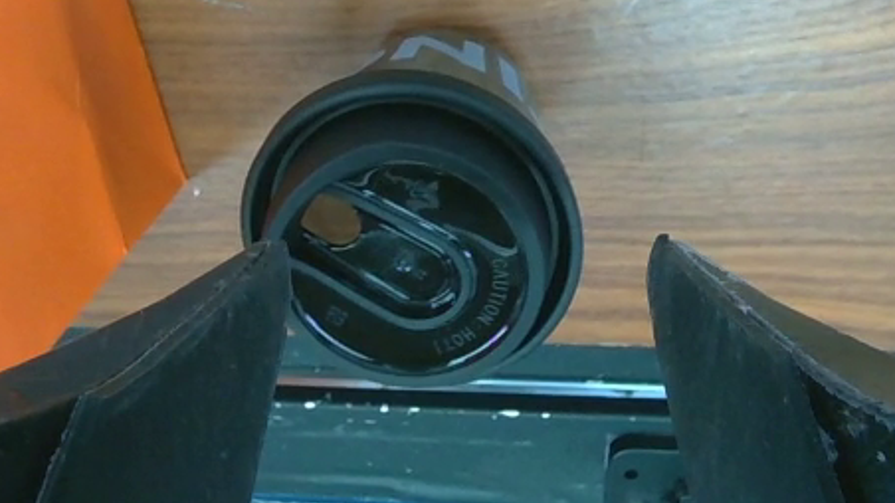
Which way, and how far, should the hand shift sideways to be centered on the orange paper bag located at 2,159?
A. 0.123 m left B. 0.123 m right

A

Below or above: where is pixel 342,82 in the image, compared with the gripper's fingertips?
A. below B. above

B

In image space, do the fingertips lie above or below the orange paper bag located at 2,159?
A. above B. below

B

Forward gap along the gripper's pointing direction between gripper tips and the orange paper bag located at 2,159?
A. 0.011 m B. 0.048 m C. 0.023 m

B

